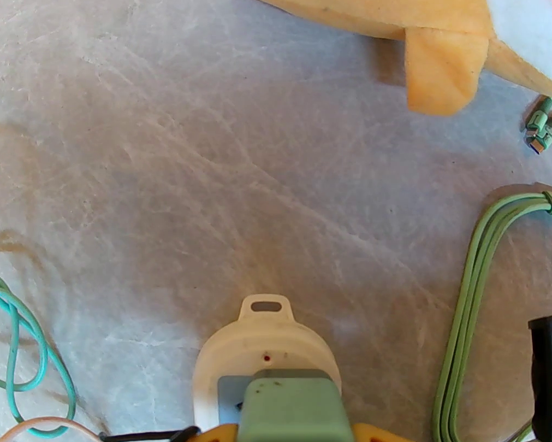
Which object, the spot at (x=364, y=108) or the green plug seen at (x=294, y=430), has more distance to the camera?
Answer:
spot at (x=364, y=108)
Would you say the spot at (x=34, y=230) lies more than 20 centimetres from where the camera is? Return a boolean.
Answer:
false
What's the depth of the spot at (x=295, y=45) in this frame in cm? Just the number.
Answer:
15.8
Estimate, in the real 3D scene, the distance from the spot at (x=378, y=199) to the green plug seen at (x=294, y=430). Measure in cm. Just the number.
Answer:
10.7
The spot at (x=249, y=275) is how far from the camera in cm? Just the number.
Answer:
14.5
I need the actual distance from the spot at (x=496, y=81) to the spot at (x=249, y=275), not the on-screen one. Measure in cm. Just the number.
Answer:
16.8
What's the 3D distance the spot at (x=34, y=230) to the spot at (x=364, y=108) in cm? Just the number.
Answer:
16.1
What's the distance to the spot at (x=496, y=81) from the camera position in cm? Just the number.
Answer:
16.4
